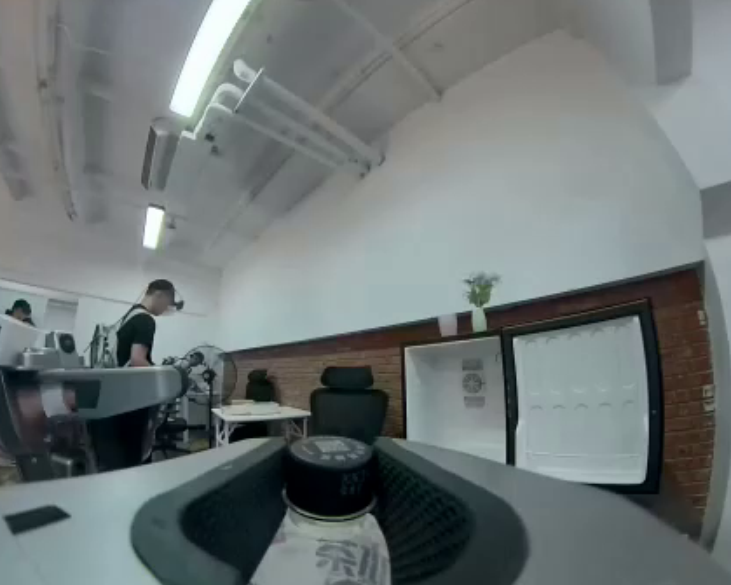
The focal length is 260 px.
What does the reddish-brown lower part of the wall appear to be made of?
brick

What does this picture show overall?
A gripper holds a black-topped container in a white-walled room with a person working at the left, an office chair, and an open fridge-like cabinet with flowers on top.

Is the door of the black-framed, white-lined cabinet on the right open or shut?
open

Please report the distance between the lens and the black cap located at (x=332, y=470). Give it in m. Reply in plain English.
The picture puts the black cap located at (x=332, y=470) at a depth of 0.09 m.

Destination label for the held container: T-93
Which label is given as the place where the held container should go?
The held container should go to T-93.

